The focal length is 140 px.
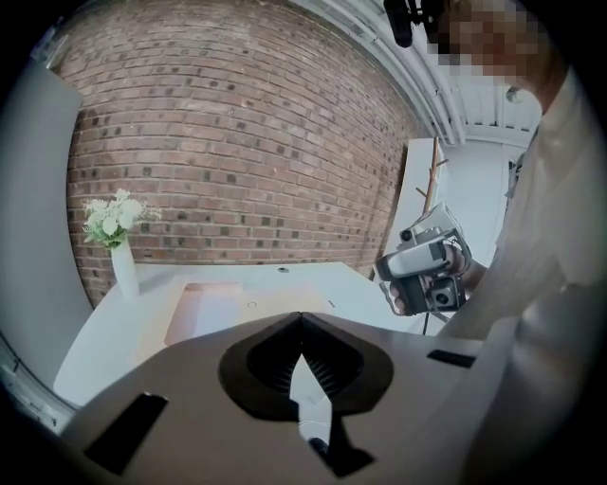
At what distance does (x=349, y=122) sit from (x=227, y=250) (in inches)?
41.33

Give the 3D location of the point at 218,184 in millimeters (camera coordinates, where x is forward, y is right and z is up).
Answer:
(544, -354, 249)

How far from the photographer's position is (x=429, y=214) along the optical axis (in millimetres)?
174

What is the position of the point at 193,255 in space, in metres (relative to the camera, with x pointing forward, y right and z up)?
(0.575, -0.502, -0.063)

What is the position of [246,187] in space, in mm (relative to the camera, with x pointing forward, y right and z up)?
(605, -248, 250)

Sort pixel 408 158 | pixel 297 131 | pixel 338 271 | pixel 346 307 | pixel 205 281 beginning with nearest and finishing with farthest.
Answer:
pixel 205 281, pixel 346 307, pixel 297 131, pixel 338 271, pixel 408 158

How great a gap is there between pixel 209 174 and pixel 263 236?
383mm

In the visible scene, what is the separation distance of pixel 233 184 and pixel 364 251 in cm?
112.8

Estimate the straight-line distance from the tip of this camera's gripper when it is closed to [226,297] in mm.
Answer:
451

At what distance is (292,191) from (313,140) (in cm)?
30.8

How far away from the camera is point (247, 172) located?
585 millimetres

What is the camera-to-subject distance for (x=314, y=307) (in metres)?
0.469

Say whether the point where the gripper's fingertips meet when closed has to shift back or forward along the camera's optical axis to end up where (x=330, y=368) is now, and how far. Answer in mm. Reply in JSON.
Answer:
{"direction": "back", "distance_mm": 39}

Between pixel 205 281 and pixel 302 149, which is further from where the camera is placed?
pixel 302 149

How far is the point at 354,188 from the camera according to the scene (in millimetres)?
919

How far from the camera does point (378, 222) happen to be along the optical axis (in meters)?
1.185

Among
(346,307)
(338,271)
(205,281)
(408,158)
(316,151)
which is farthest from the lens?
(408,158)

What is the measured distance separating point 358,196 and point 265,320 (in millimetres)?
1044

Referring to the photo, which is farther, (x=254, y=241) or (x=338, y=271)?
(x=338, y=271)

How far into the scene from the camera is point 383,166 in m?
1.001

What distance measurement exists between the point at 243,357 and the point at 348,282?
2.493ft

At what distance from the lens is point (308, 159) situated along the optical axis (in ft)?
2.300

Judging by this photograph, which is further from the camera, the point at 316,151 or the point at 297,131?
the point at 316,151

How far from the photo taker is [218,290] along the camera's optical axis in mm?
451

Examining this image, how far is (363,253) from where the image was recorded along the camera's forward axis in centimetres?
121.4

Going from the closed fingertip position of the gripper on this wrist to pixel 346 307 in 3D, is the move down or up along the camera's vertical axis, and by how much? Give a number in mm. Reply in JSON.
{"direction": "down", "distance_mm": 209}

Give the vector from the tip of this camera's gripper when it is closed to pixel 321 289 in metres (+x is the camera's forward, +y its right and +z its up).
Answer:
(0.516, 0.087, -0.162)
